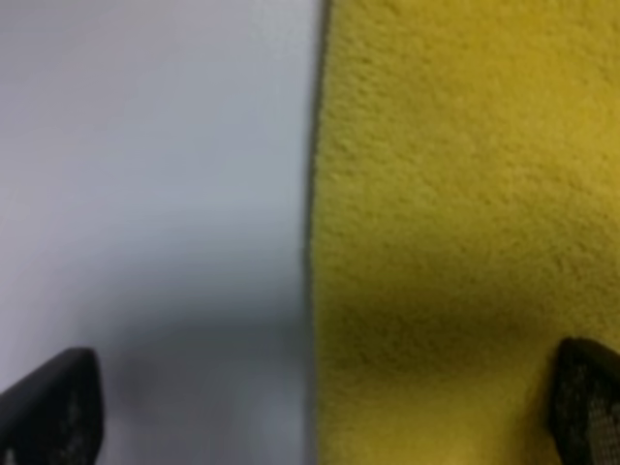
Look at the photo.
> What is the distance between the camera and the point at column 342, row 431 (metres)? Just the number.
0.120
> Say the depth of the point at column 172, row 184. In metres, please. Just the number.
0.109
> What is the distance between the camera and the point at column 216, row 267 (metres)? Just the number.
0.114
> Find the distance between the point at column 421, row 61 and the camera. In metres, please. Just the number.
0.100
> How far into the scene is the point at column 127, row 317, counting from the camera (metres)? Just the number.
0.118
